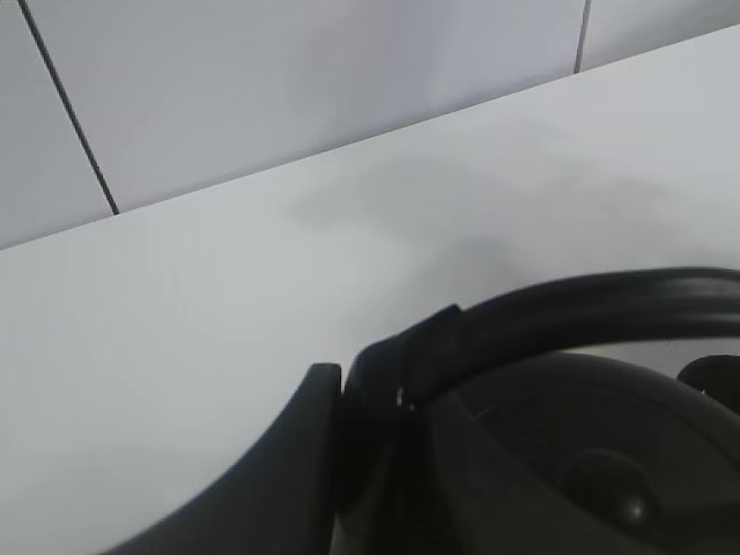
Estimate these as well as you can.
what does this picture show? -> a close-up of a dark, shiny object with a curved tube-like bar and a rounded part below it, over a white surface next to a pale panelled wall.
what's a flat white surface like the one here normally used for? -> it's normally used for setting things down on or working on.
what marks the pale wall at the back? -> it has thin dark straight lines running down it, like seams between panels.
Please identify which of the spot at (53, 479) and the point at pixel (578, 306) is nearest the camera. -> the point at pixel (578, 306)
